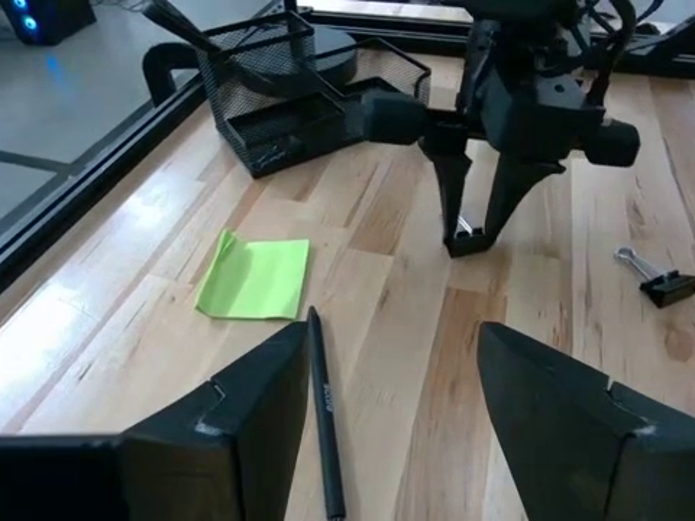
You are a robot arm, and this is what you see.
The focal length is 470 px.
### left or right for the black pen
Left.

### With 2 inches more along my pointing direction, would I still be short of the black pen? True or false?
True.

